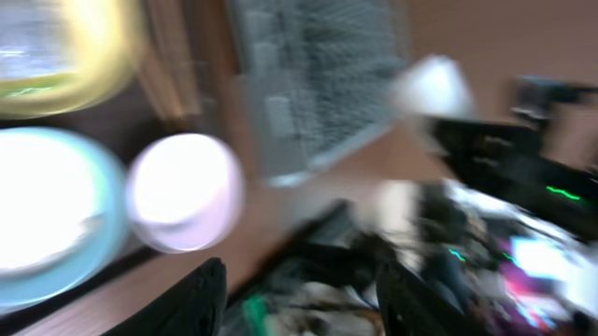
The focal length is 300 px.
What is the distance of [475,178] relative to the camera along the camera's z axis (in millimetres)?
288

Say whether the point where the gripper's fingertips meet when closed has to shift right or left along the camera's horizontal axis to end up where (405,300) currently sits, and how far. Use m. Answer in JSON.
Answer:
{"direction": "right", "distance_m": 0.024}

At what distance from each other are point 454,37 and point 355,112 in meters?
0.342

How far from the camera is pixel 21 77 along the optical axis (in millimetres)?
232

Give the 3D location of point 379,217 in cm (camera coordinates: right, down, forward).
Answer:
(21.7, 13.6, 83.6)

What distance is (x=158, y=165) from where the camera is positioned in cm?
30.9

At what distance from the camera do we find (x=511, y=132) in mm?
270

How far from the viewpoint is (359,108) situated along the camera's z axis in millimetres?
705

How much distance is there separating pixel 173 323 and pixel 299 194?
1.553 feet

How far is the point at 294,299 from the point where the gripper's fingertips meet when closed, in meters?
0.415

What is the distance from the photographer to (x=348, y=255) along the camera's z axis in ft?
1.433

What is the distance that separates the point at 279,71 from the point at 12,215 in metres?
0.299

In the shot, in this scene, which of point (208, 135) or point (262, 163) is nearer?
point (208, 135)

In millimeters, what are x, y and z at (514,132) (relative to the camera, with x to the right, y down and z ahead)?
(191, -33, 270)

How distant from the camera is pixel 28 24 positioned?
22.7 centimetres

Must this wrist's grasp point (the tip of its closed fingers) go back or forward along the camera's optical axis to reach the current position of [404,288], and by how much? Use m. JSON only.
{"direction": "back", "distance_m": 0.022}

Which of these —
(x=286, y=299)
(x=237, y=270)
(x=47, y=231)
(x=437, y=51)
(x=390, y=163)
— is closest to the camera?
(x=47, y=231)

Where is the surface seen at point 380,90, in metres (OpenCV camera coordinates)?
(0.208, -0.205, 0.790)

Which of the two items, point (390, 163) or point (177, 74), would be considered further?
point (390, 163)

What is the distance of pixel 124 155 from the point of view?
0.982 feet

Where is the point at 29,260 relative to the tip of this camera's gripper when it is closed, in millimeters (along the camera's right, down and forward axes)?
(-209, 38, 137)

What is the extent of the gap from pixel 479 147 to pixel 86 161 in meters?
0.349

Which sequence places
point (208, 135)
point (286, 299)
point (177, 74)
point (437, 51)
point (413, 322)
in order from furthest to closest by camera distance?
point (437, 51) → point (286, 299) → point (208, 135) → point (177, 74) → point (413, 322)

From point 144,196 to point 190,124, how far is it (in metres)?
0.111

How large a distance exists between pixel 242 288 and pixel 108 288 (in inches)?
6.98

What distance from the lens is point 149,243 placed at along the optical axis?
0.315 meters
